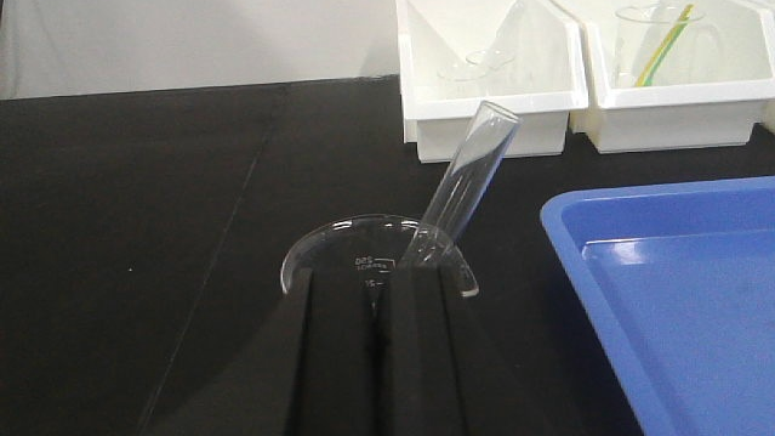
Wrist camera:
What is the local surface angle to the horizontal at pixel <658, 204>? 76°
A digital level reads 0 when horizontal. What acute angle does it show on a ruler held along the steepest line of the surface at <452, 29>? 85°
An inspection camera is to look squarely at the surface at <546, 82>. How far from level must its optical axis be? 15°
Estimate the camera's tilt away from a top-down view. 57°
